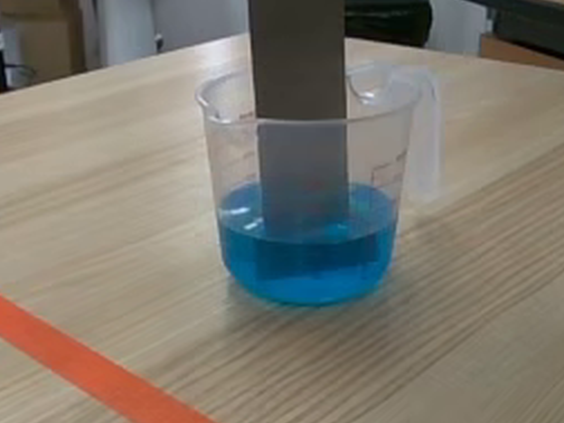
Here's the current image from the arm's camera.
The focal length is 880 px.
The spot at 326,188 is 0.06 meters above the table.
